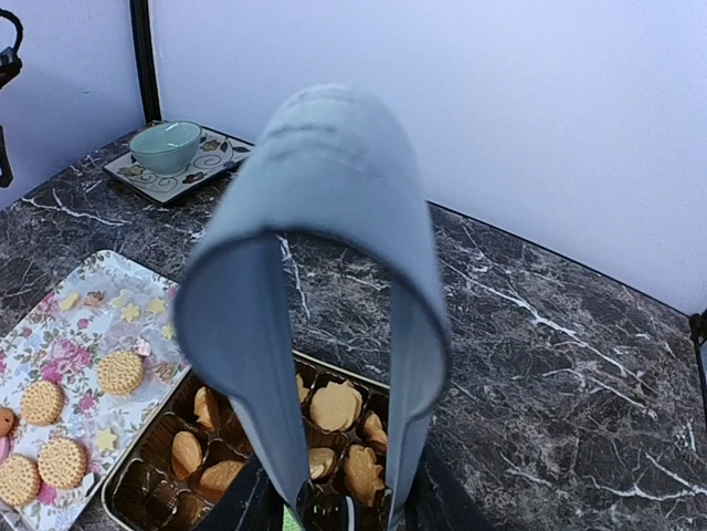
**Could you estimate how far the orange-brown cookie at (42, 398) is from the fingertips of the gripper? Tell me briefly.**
My estimate: 334 mm.

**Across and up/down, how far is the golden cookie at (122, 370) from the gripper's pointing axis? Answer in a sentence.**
Aligning the claw with the golden cookie at (122, 370) in the end effector's frame takes 202 mm left and 125 mm down.

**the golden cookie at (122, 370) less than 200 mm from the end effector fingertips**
no

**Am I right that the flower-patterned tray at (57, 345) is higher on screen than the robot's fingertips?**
Yes.

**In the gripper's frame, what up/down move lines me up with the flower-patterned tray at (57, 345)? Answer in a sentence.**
You'd move 124 mm down.

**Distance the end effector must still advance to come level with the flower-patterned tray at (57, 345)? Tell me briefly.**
Still 186 mm.

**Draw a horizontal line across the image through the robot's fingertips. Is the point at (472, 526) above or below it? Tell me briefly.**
The point at (472, 526) appears below the robot's fingertips in the image.

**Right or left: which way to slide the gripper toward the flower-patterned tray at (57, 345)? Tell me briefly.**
From what I can see, left.

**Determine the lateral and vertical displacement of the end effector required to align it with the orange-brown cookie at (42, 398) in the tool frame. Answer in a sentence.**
It's 281 mm left and 136 mm down in the gripper's frame.

